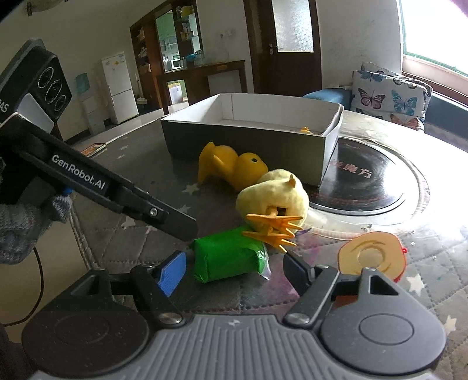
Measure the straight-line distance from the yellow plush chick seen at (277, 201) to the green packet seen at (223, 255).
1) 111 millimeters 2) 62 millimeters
2
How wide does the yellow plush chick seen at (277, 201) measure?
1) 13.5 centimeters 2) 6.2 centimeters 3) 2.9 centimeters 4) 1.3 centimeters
2
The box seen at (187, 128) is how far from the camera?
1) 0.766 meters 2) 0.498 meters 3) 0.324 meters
3
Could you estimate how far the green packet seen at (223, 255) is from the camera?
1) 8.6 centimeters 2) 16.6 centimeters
2
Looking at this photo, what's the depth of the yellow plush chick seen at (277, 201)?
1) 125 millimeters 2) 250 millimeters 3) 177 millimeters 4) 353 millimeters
3
